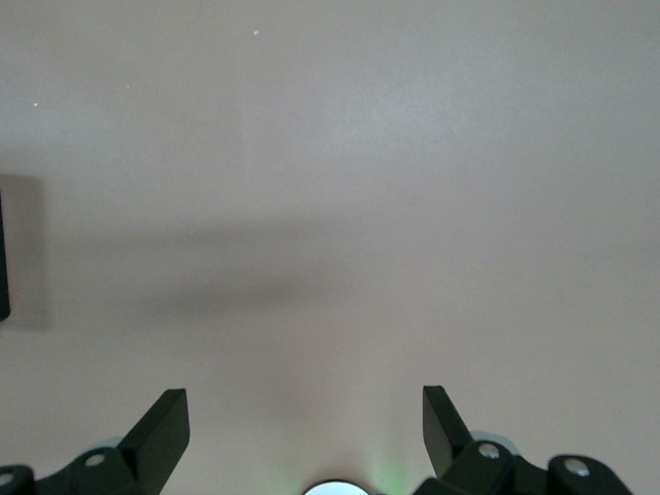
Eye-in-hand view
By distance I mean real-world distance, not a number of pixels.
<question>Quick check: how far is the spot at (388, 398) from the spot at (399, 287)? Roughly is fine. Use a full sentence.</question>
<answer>The Euclidean distance from the spot at (388, 398) to the spot at (399, 287) measures 8 inches.</answer>
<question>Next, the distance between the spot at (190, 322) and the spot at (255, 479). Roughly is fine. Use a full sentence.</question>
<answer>The straight-line distance between the spot at (190, 322) and the spot at (255, 479) is 12 inches.</answer>
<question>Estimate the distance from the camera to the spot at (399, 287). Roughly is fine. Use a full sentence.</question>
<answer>In camera coordinates, the spot at (399, 287) has a depth of 25 inches.</answer>
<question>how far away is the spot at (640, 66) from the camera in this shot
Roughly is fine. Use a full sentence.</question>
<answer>The picture puts the spot at (640, 66) at a depth of 22 inches.</answer>
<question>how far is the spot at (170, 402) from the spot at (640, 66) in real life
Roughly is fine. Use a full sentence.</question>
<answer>The distance of the spot at (640, 66) from the spot at (170, 402) is about 28 inches.</answer>
